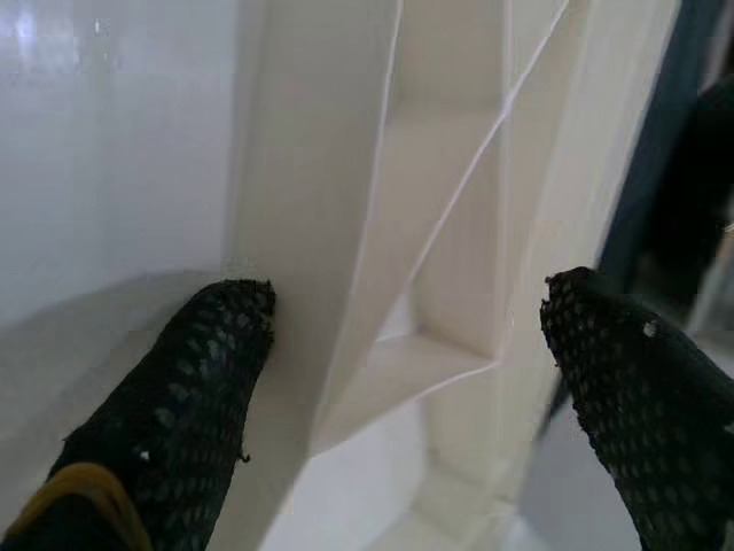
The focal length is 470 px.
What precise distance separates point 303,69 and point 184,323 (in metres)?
0.050

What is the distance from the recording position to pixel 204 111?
0.284 ft

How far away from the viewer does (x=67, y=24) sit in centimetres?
7.7

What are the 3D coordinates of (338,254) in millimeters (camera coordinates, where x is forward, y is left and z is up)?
(90, 6, 2)

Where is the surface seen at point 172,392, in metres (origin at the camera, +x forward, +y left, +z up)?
(0.059, 0.025, -0.016)

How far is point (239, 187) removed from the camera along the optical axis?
9.3 centimetres

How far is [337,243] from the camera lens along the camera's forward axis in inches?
3.56

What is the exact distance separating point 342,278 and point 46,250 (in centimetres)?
5.0

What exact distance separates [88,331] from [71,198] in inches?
0.92

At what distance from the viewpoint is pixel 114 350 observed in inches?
3.39

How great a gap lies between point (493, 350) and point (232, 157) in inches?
4.23

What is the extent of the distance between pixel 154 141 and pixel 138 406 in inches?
1.99

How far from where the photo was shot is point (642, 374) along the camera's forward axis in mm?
70

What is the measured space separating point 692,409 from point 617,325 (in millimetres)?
14

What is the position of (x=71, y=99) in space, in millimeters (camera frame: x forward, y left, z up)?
(82, 53, 29)

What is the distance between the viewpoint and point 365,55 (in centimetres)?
8.1

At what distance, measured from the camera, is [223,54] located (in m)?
0.083

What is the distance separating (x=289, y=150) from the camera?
8.9cm

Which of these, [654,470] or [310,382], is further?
[310,382]
